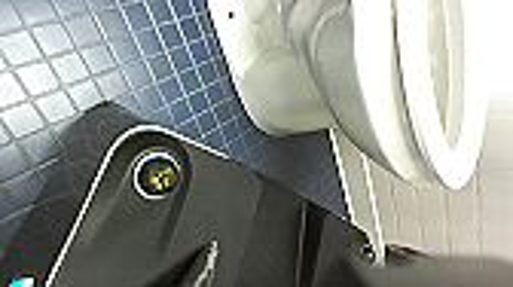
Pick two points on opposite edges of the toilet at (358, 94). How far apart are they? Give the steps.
Actual size ≈ 51.5 cm
Edge pixels: (239, 94), (483, 94)
Size in the image = 483 − 239 = 244 px
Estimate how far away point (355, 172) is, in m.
1.057
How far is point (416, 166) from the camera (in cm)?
46.1
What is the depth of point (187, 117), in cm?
64.2
